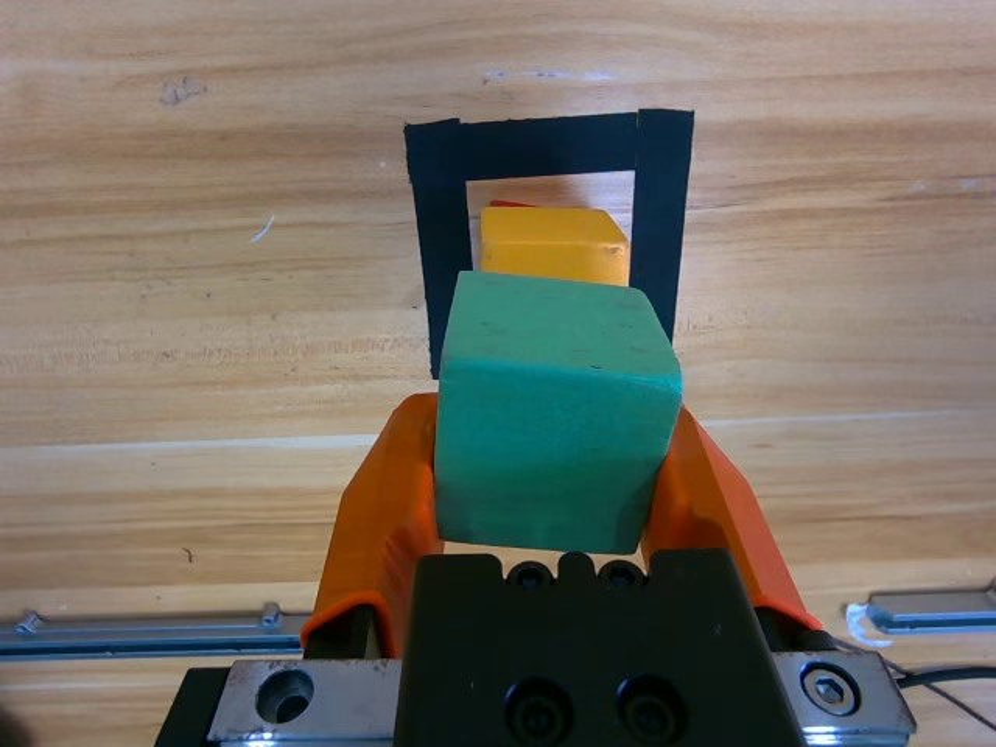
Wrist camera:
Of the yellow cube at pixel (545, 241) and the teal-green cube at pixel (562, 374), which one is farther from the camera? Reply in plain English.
Seen from the camera, of the teal-green cube at pixel (562, 374) and the yellow cube at pixel (545, 241) the further one is the yellow cube.
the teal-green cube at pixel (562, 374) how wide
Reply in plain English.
Edge to edge, the teal-green cube at pixel (562, 374) spans 0.041 m.
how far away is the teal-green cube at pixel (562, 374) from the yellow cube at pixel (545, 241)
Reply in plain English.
The distance separating the yellow cube at pixel (545, 241) and the teal-green cube at pixel (562, 374) is roughly 0.065 m.
